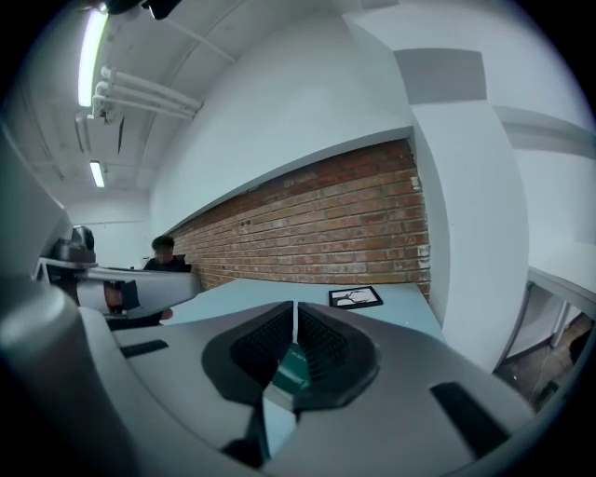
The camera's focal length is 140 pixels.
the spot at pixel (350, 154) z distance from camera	63.5 cm
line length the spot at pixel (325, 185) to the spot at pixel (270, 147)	37.3 cm
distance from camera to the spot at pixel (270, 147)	70.6 cm
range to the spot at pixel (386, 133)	45.1 cm
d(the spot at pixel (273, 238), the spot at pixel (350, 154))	67.2 cm
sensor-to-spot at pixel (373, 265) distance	63.1 cm
